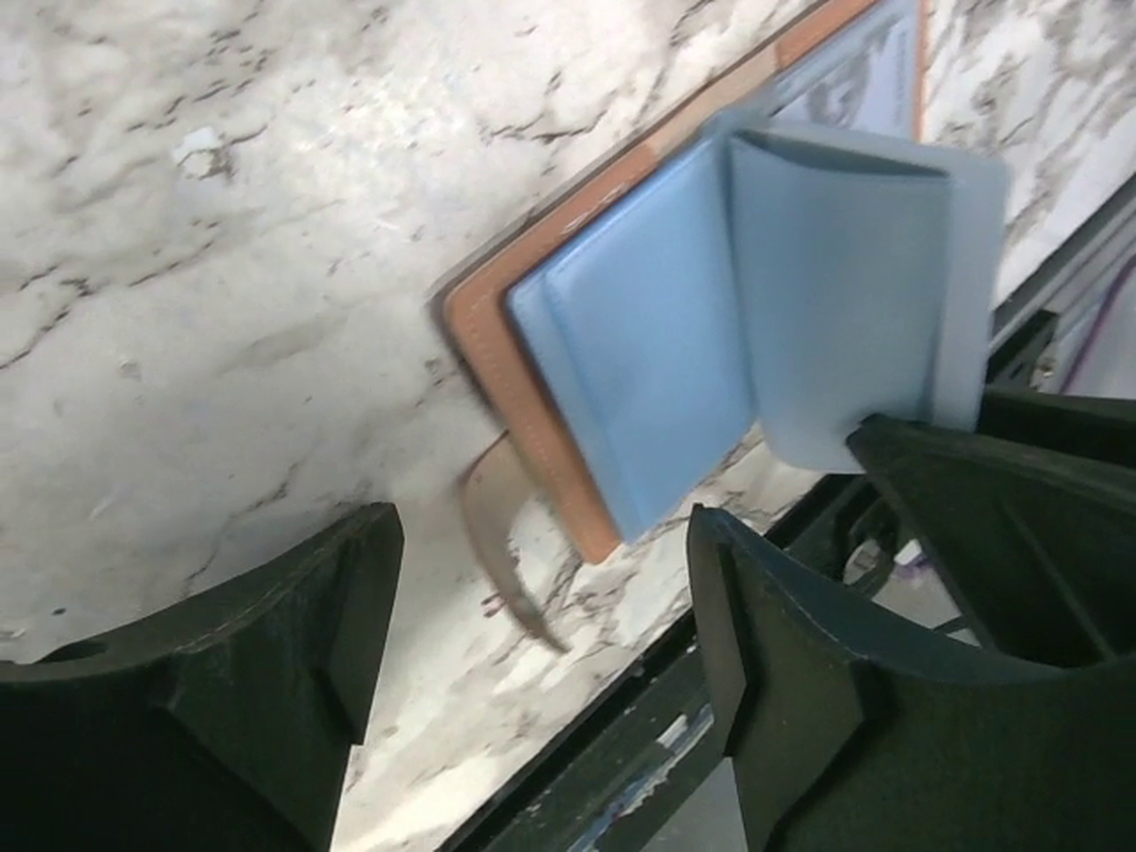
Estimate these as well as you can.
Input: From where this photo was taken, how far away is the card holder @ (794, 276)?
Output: Around 16.9 cm.
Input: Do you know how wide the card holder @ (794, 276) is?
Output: Around 9.9 cm.
